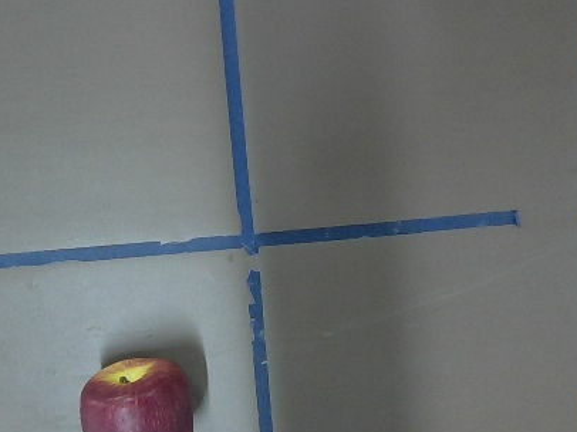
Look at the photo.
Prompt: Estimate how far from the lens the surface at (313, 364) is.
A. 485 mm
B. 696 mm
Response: A

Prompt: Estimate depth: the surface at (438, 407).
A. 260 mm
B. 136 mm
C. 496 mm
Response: C

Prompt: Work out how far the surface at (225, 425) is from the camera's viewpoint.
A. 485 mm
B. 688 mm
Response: A

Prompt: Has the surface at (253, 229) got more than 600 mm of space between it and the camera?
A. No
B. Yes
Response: A

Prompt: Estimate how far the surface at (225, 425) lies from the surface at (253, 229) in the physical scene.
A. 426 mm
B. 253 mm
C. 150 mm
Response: C

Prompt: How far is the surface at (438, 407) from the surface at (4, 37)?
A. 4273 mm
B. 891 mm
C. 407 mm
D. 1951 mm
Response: C

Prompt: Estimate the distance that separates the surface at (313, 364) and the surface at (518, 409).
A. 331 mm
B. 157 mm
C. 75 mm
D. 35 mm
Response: B

